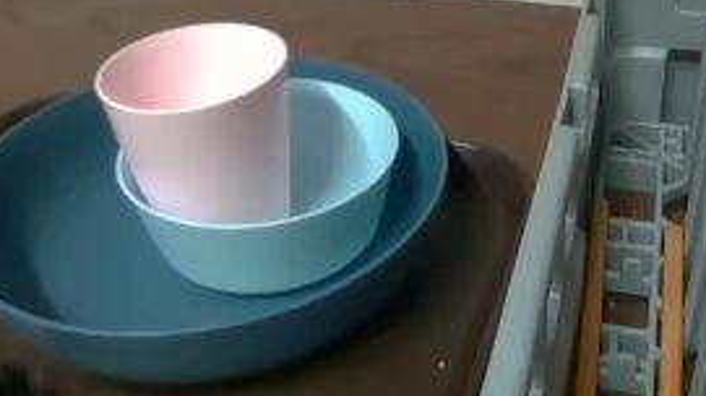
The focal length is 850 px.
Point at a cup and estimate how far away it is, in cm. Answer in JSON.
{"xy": [194, 84], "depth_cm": 35.7}
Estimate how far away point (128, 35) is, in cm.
59.1
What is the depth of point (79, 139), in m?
0.396
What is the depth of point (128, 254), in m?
0.372
